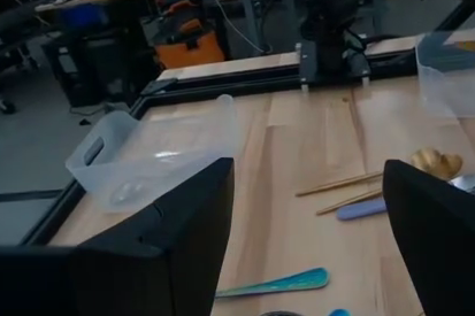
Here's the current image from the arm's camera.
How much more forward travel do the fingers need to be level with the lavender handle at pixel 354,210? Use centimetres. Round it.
25 centimetres.

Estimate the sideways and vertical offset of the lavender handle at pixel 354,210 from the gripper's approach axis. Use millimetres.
Right 68 millimetres, down 181 millimetres.

